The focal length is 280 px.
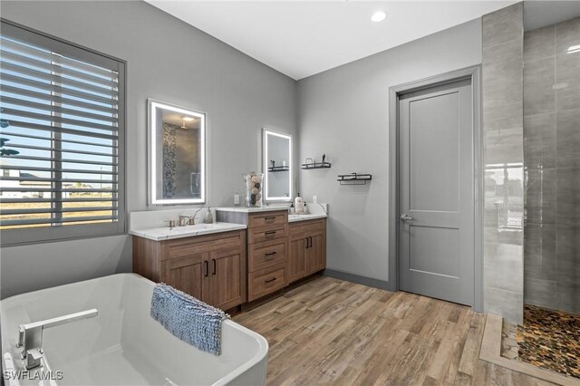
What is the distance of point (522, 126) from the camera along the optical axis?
8.23 ft

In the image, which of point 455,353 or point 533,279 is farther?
point 533,279

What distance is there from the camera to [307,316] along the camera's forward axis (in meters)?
2.71

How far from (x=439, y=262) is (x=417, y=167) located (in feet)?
3.67

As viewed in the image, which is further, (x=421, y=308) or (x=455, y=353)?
(x=421, y=308)

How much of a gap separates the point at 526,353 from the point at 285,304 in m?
2.04

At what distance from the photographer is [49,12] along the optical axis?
2.05 m

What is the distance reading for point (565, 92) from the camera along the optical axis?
2760 millimetres

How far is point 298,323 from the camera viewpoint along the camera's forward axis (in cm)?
256

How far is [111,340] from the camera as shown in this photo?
6.68 ft

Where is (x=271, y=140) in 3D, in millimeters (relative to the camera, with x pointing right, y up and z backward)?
(-262, 733, -3900)

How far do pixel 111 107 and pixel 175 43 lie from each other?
3.10 ft

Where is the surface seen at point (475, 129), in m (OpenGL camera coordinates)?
(1.90, 0.65, -2.84)

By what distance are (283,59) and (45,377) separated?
3710 millimetres

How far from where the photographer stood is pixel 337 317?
268 centimetres

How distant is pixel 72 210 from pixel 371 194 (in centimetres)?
307

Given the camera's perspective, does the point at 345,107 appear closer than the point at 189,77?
No

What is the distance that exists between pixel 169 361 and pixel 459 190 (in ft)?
10.1

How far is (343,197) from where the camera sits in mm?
3822

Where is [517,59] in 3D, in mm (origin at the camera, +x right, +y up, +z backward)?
(2085, 1223, -2535)

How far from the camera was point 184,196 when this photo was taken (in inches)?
112

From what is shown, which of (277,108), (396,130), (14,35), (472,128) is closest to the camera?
(14,35)

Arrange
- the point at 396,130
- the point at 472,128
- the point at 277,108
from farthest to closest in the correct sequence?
1. the point at 277,108
2. the point at 396,130
3. the point at 472,128
